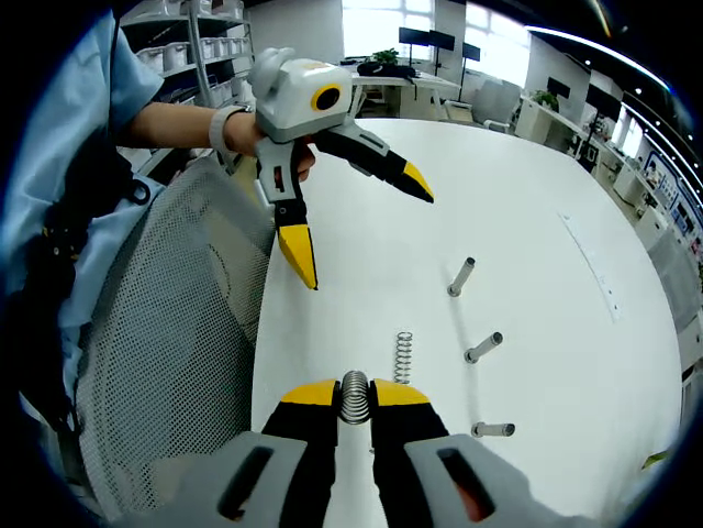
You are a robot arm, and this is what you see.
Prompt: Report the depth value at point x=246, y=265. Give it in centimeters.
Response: From the lens, point x=246, y=265 is about 31.4 centimeters away.

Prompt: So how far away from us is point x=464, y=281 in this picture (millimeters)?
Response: Point x=464, y=281 has a depth from the camera of 236 millimeters.

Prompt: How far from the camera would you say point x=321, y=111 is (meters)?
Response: Point x=321, y=111 appears at a camera distance of 0.153 meters.

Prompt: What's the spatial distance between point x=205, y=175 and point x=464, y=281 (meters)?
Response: Point x=205, y=175 and point x=464, y=281 sit about 0.341 meters from each other.

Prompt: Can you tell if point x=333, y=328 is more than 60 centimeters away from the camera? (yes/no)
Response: No

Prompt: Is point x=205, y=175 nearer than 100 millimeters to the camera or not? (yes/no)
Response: No

